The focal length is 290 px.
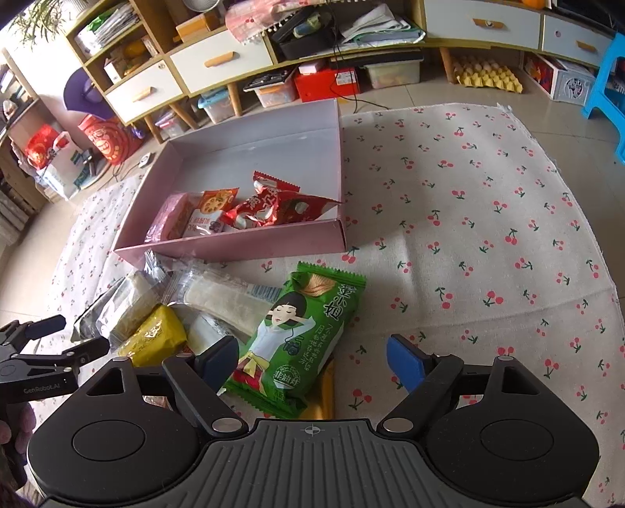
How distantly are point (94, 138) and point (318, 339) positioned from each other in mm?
1639

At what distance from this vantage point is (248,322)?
0.743 feet

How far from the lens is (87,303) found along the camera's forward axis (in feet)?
1.030

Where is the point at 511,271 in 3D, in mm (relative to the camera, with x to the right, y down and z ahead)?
(165, 2, 203)

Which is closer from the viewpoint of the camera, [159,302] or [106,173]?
[159,302]

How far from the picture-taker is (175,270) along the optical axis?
0.256m

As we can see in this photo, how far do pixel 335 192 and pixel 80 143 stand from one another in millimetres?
1843

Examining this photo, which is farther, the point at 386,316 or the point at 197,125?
the point at 197,125

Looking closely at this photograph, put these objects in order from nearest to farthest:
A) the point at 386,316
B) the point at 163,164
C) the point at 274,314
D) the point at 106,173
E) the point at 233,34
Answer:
the point at 274,314 < the point at 386,316 < the point at 163,164 < the point at 233,34 < the point at 106,173

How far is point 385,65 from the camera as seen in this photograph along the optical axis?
0.841 metres

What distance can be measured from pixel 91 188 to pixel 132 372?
1.789m

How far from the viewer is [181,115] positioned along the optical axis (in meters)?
1.050

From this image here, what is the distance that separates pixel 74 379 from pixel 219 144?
13.64 inches

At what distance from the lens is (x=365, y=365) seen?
202 mm

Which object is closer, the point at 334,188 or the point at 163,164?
the point at 334,188

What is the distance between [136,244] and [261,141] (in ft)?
0.693

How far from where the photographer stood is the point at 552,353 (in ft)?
0.527

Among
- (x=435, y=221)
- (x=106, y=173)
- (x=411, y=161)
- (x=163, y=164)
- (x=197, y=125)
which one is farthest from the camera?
(x=106, y=173)

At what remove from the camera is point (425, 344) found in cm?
19.8

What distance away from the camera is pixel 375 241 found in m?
0.251

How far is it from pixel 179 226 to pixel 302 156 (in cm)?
16.6

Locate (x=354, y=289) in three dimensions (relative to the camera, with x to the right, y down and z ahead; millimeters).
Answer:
(28, 14, 203)

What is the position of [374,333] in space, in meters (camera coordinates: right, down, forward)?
(0.045, 0.048, 0.212)
